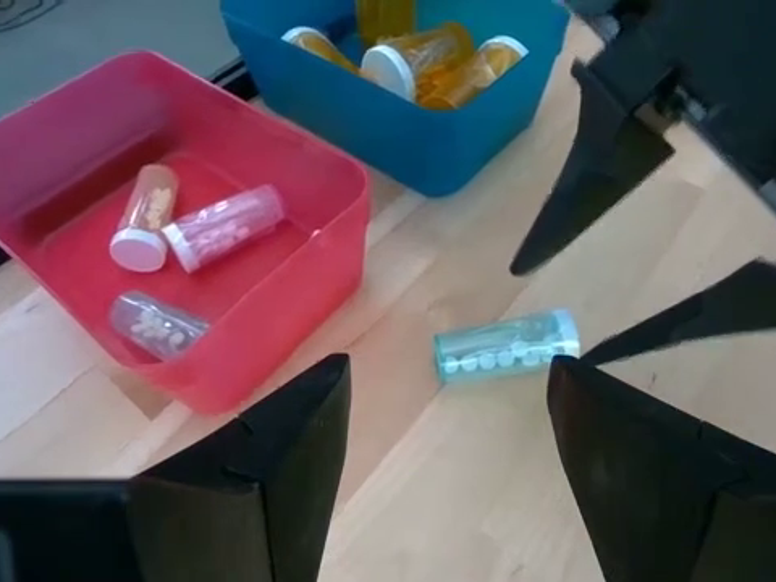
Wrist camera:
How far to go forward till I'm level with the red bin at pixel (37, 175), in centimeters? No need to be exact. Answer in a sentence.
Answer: Counting only the direction the gripper points, the red bin at pixel (37, 175) is ahead of the jaw tips by 19 centimeters.
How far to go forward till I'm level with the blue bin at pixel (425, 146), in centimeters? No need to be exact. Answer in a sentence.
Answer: Counting only the direction the gripper points, the blue bin at pixel (425, 146) is ahead of the jaw tips by 20 centimeters.
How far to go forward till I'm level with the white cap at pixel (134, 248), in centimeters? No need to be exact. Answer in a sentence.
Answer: Counting only the direction the gripper points, the white cap at pixel (134, 248) is ahead of the jaw tips by 17 centimeters.
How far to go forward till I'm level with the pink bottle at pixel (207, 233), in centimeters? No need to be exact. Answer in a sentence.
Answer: Counting only the direction the gripper points, the pink bottle at pixel (207, 233) is ahead of the jaw tips by 17 centimeters.
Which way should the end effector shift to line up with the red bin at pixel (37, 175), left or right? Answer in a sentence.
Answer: To center on the red bin at pixel (37, 175), the arm must translate left.
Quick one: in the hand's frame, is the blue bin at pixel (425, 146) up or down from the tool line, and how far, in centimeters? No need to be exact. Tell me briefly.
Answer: It's 4 centimeters up.
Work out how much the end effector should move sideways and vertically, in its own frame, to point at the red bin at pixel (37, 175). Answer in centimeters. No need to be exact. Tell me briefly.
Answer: The gripper should go 21 centimeters left and 2 centimeters up.
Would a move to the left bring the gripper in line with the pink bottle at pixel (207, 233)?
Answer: yes
